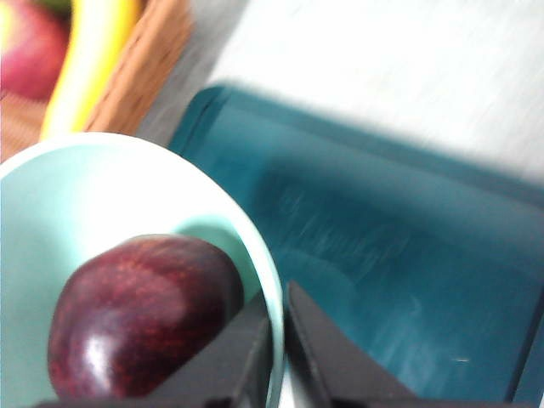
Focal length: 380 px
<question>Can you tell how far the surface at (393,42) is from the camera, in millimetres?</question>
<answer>~267 mm</answer>
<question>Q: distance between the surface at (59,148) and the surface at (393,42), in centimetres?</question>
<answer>~23.0 cm</answer>
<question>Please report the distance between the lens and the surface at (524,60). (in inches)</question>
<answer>~9.6 in</answer>
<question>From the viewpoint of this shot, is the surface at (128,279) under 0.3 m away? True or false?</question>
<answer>true</answer>
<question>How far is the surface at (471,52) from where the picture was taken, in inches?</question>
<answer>~9.9 in</answer>
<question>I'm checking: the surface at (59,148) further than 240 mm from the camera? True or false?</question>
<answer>false</answer>
